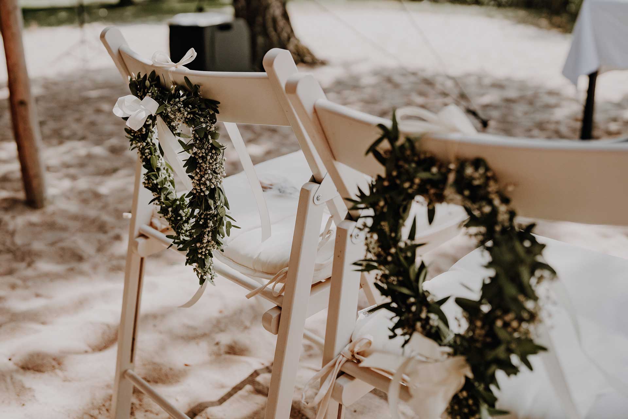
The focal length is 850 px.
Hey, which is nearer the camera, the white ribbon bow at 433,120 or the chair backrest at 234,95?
the white ribbon bow
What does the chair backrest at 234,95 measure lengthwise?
~0.46m
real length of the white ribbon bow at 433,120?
~0.10m
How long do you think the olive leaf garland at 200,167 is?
~0.37m
